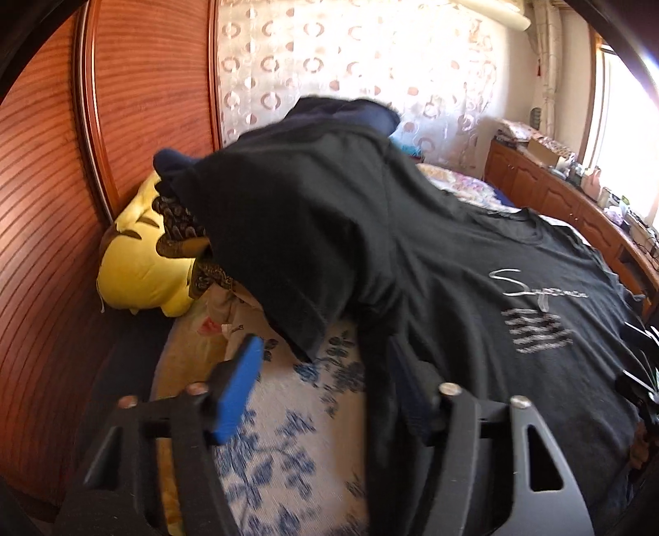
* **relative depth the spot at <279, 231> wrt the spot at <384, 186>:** -7.8 cm
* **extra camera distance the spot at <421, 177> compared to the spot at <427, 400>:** 20.7 cm
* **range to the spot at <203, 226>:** 16.6 cm
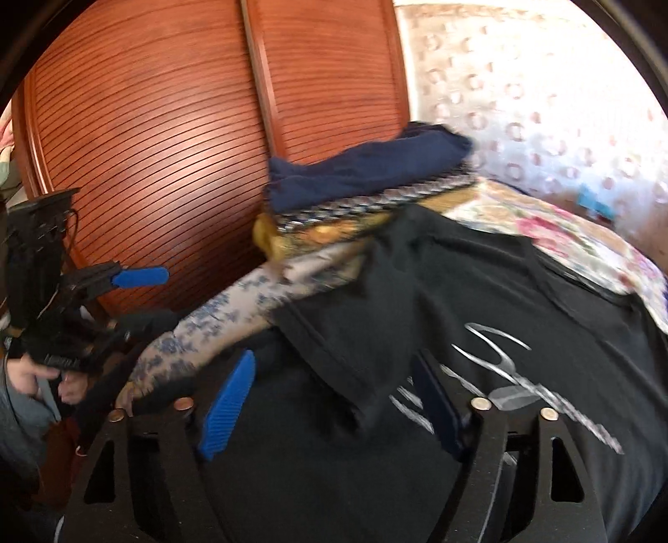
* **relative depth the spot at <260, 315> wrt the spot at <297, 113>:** -41.2 cm
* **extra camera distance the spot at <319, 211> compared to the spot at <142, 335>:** 15.1 cm
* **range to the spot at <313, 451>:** 15.8 cm
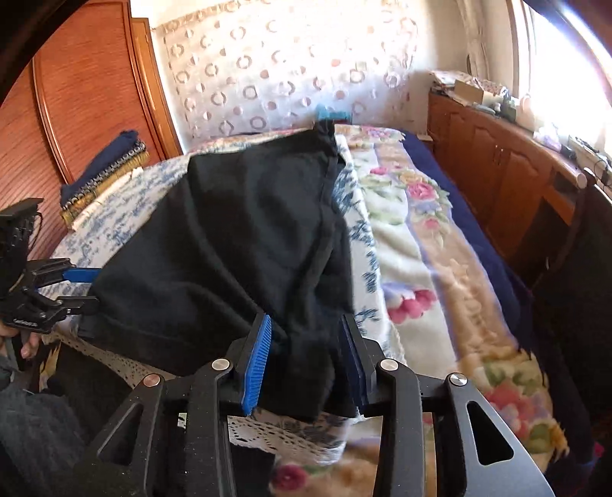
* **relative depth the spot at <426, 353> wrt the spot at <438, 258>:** -14.7 cm
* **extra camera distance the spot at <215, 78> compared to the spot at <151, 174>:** 109.7 cm
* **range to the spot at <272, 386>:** 12.4 cm
